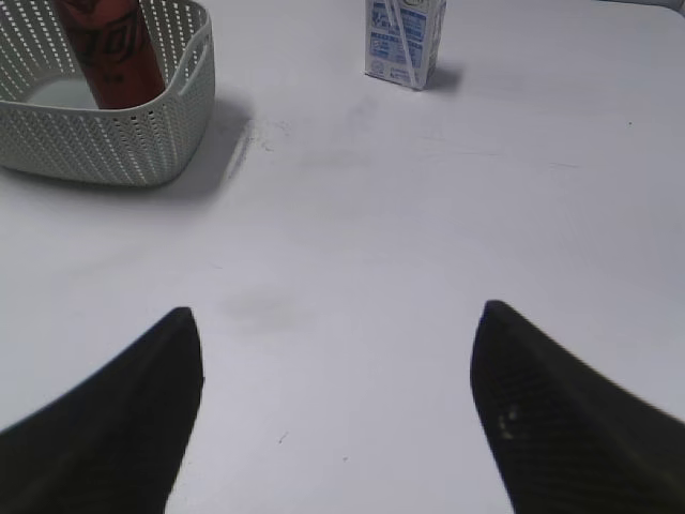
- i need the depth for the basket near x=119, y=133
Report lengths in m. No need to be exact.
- 0.35 meters.
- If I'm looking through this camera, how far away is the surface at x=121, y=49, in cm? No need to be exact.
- 36 centimeters.
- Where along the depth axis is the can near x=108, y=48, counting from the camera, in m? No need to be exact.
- 0.36 meters.
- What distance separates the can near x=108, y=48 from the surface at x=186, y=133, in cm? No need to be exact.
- 7 centimeters.
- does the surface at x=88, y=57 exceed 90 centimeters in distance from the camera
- No.
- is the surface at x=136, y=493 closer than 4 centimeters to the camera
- No.
